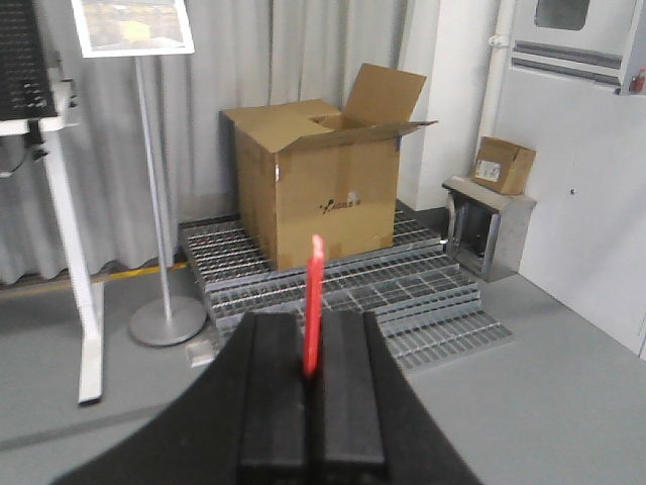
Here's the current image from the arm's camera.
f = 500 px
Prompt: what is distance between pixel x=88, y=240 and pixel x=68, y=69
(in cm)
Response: About 68.1 cm, straight-line.

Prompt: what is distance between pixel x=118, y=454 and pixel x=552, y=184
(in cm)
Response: About 214.1 cm, straight-line.

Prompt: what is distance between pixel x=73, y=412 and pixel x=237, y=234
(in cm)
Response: About 87.7 cm, straight-line.

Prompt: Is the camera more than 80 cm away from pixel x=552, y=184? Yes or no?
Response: Yes.

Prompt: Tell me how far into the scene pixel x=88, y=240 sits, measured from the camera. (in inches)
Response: It's roughly 81.1 in from the lens.

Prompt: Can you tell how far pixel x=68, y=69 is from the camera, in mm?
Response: Close to 1785 mm.

